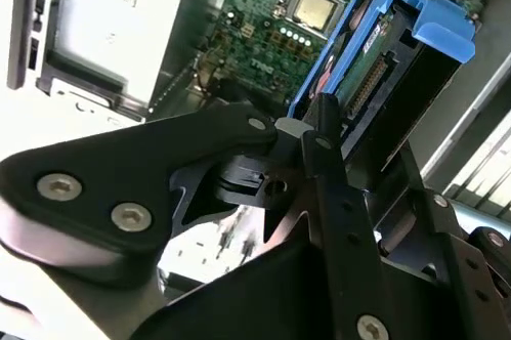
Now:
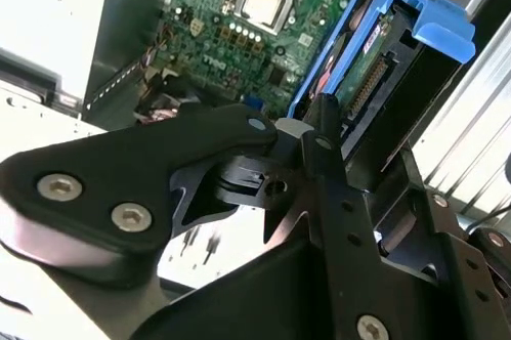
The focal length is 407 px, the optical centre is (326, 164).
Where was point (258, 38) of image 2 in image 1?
[308, 42]
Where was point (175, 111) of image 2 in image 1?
hidden
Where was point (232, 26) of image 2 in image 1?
[283, 30]
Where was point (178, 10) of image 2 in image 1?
[230, 14]
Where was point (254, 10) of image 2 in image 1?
[306, 15]
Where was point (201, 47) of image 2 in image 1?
[250, 51]
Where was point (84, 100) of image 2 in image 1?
[148, 105]
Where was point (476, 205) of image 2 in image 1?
out of view
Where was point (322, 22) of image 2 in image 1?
hidden
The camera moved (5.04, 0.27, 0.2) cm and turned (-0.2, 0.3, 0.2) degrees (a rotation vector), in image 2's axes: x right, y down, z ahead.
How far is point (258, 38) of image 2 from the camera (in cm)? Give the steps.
Match in image 1: (308, 42)
Lens distortion: small
Corrected for the turn = (308, 42) rotated by (0.2, -0.3, -0.2) degrees = (305, 40)
Parallax in x = 305 - 258 = 47 px
Pixels from centre = 305 - 326 = -21 px
Depth = (focal length * move right - pixels from centre * move ahead) / parallax = (407 * 5.04 - (-21) * 0.2) / 47 = (2051.28 - (-4.2)) / 47 = 2055.48 / 47 = 43.7 cm
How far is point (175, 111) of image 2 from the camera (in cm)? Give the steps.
Match in image 1: hidden, so can't triangulate
Estimated depth ~ 37.8 cm
